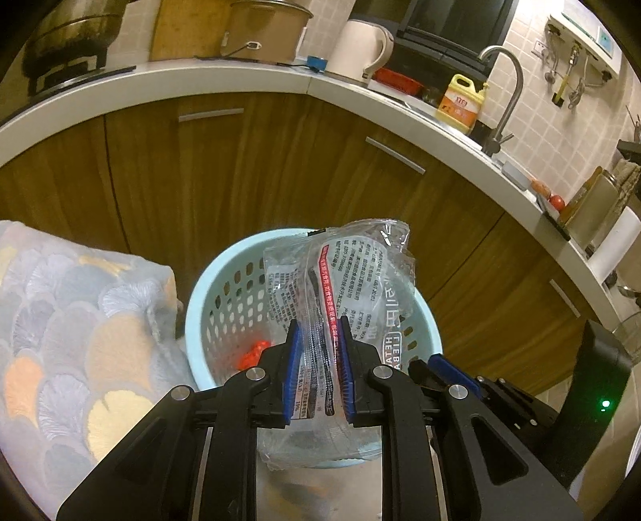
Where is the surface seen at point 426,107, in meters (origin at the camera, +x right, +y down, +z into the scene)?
(0.415, -0.622, 0.756)

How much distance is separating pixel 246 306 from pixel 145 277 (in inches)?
6.83

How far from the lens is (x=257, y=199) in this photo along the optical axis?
2.153ft

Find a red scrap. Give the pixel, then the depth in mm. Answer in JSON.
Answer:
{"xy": [252, 353], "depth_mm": 324}

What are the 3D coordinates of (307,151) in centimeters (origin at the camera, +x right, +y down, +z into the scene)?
(-3.2, -28.9, 57.8)

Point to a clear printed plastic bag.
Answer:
[353,273]

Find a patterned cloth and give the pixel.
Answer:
(76,320)

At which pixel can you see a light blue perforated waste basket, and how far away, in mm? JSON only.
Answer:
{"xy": [224, 289], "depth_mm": 258}

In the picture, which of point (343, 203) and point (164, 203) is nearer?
point (164, 203)

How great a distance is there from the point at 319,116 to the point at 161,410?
60.2 centimetres

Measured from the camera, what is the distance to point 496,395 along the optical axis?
0.429 feet

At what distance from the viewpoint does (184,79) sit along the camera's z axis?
0.840 ft

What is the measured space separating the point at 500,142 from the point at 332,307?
0.798 metres

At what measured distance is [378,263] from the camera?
0.459 feet

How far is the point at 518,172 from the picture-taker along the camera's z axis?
33.1cm

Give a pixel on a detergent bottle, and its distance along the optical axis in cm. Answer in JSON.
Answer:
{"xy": [460, 104], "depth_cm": 63.1}

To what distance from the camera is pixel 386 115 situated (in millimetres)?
407

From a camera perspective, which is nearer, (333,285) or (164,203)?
(333,285)

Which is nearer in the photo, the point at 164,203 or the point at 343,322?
the point at 343,322

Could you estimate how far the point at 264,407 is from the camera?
2.51 inches

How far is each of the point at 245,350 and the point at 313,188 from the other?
0.445m

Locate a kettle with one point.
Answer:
[360, 48]

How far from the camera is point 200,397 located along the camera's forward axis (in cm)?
6.5
